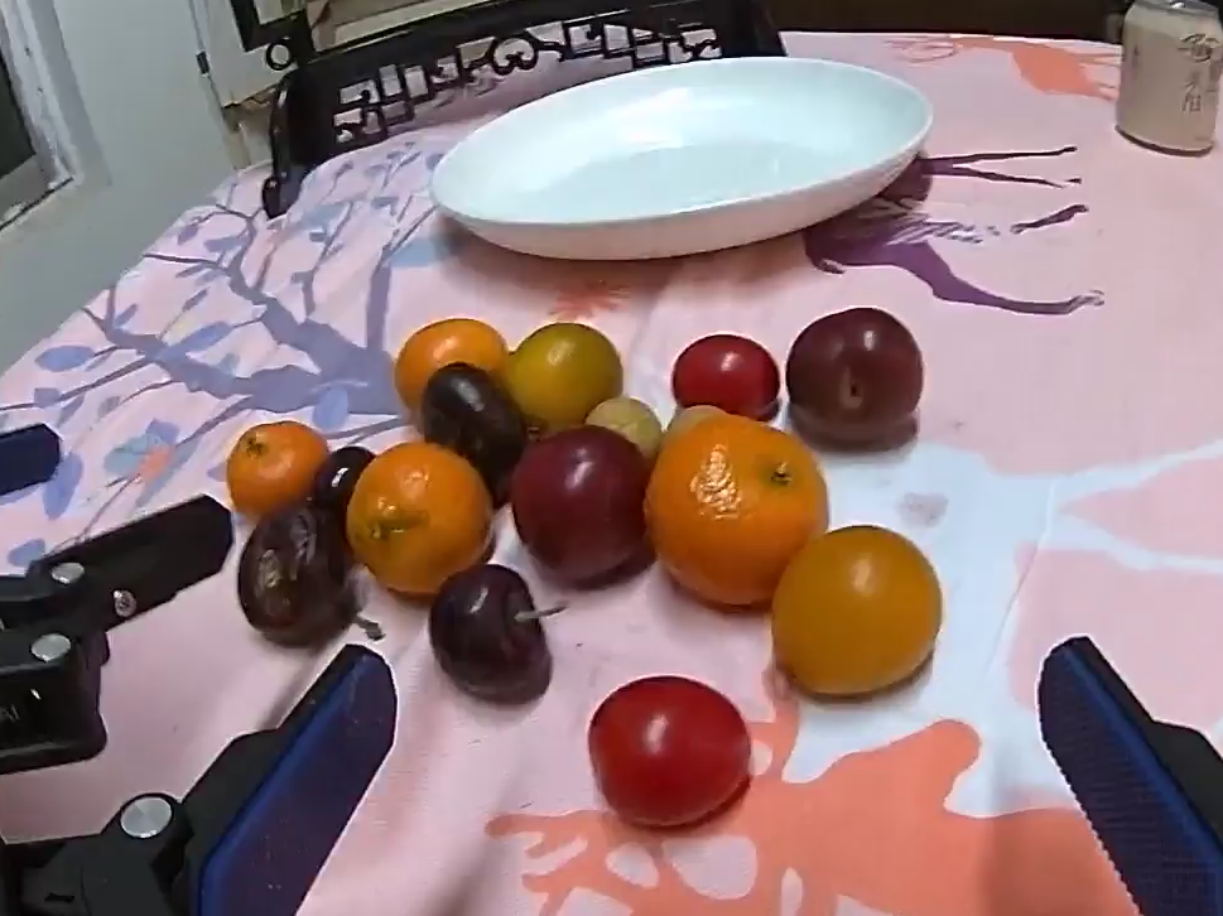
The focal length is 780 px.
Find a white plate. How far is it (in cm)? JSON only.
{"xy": [706, 153], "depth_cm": 41.2}
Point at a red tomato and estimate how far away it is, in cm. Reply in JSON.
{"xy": [670, 746], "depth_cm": 13.8}
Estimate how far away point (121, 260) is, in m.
1.064
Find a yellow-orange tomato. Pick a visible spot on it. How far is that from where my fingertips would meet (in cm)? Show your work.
Where the fingertips would meet: at (727, 642), depth ~ 12.9 cm
Yellow-orange tomato: at (860, 597), depth ~ 15.5 cm
Forward = object depth - fingertip depth = 15.5 - 12.9 = 2.6 cm
Right of the fingertips ~ 2.7 cm
Down from the fingertips ~ -0.2 cm
Distance = sqrt(forward**2 + right**2 + down**2) = sqrt(2.6**2 + 2.7**2 + (-0.2)**2) = 3.8 cm
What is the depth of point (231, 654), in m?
0.191
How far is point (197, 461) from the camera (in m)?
0.262
